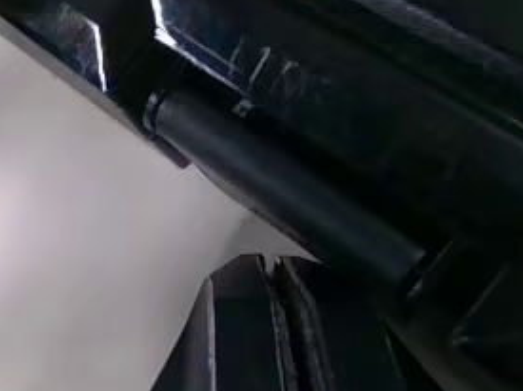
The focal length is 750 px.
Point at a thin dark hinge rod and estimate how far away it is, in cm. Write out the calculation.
Location: (286, 196)
Opposite edges: (159, 104), (411, 281)
Span in pixels = √((411 - 159)² + (281 - 104)²) = 308 px
Real span ≈ 3.2 cm
Depth = focal length · real span / span in pixels = 750 · 3.2 / 308 = 7.8 cm
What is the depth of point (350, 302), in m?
0.07
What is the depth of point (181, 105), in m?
0.08
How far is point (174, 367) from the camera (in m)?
0.07
